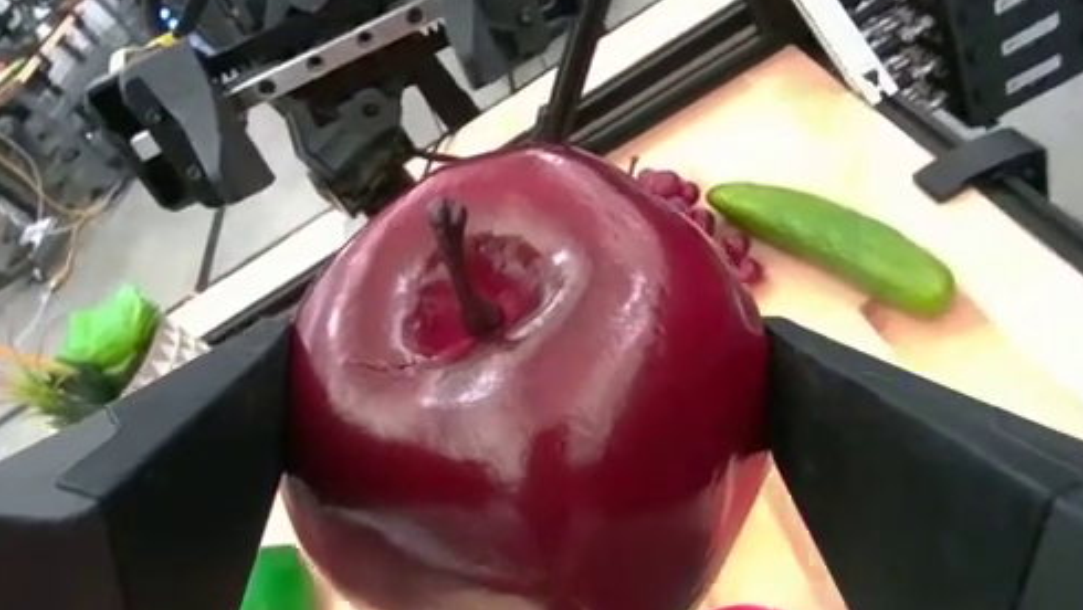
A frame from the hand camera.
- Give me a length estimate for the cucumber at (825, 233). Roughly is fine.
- 15 centimeters
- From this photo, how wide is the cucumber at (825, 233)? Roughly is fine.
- 4 centimeters
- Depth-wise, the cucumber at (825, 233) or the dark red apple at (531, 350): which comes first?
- the dark red apple
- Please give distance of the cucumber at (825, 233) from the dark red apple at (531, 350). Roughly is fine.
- 38 centimeters
